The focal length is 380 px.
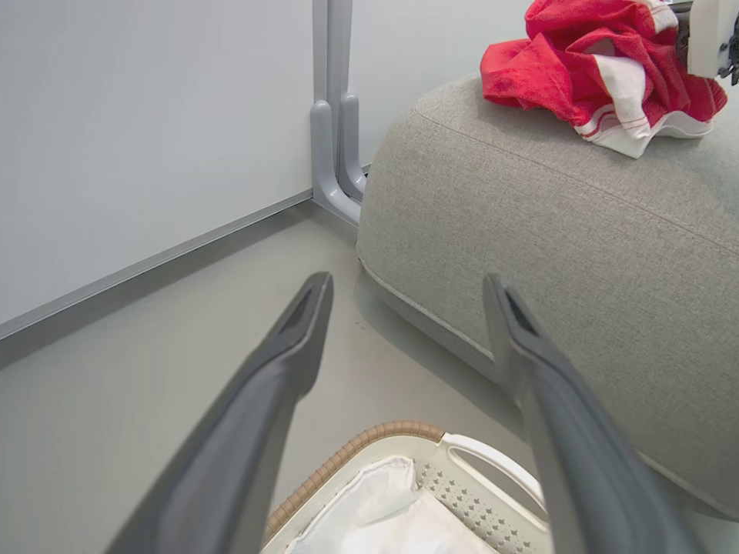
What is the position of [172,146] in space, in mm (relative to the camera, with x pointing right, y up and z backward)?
(-265, 176, -521)

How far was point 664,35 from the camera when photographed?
0.979ft

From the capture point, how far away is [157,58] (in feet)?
1.50

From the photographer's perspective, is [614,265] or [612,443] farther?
[614,265]

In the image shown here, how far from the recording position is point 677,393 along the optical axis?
29.8cm

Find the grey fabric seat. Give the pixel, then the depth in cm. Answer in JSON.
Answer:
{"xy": [635, 253], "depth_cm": 29.6}

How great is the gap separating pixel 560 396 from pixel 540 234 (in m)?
0.30

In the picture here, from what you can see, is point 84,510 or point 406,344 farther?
point 406,344

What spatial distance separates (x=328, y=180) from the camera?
0.73m

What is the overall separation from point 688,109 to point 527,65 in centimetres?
15.0

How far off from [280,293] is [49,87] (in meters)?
0.39

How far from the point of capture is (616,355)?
324 mm

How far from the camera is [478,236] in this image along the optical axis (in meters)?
0.38

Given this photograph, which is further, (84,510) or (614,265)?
(84,510)

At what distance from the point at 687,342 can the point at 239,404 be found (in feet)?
1.19

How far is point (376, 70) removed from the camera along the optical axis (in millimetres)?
716

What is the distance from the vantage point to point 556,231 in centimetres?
33.1

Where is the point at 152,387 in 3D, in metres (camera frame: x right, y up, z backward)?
(-0.290, -0.148, -0.505)
